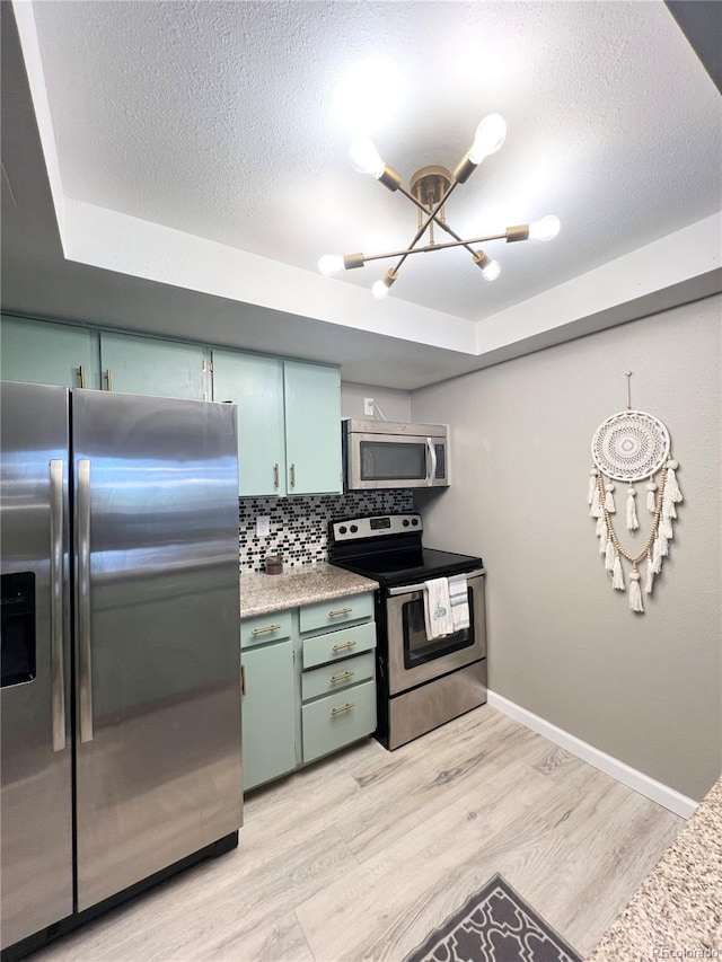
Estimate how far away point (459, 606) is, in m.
2.33
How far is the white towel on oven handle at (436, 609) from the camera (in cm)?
223.4
